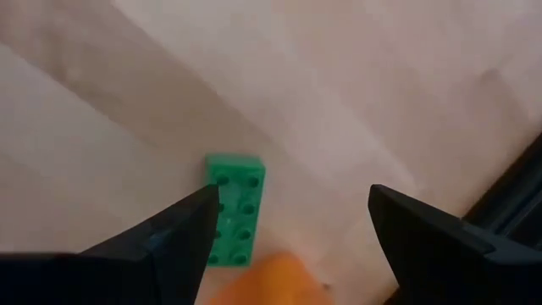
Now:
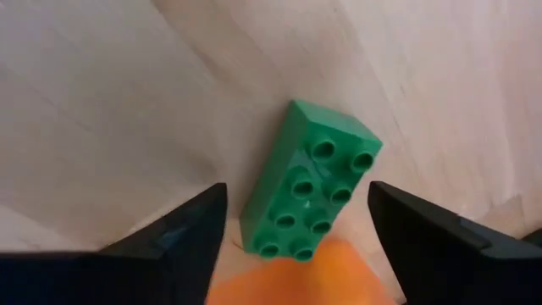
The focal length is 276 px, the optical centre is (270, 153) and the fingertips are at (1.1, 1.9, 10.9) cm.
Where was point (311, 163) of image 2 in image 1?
[219, 188]
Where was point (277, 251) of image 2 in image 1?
[217, 259]
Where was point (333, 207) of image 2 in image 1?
[249, 220]
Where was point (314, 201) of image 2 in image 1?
[232, 217]
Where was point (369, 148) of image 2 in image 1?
[255, 173]
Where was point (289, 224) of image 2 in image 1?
[218, 237]
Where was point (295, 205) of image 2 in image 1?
[220, 222]
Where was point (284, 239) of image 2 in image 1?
[221, 249]
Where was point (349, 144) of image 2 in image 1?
[240, 173]
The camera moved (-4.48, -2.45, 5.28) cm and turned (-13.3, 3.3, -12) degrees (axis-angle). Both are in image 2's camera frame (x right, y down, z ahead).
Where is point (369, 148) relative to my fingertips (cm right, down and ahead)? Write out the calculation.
Match in image 1: (255, 173)
Lens distortion: small
Without the rotation = (255, 173) rotated by (13.3, -3.3, 12) degrees = (242, 104)
Parallax in x = 242 - 369 = -127 px
Pixels from centre = 242 - 270 = -28 px
Depth = (focal length * move right - pixels from centre * move ahead) / parallax = (276 * (-4.48) - (-28) * 5.28) / (-127) = (-1236.48 - (-147.84)) / (-127) = -1088.64 / (-127) = 8.6 cm
Right of the camera = (x - centre x) * depth / focal length = (369 - 270) * 8.6 / 276 = 3.1 cm
Down from the camera = (y - centre y) * depth / focal length = (148 - 153) * 8.6 / 276 = -0.2 cm
From the fingertips = (right, down, depth) - fingertips = (3.1, -0.2, 8.6) - (1.1, 1.9, 10.9) = (2.0, -2.1, -2.3) cm
Between the fingers? no
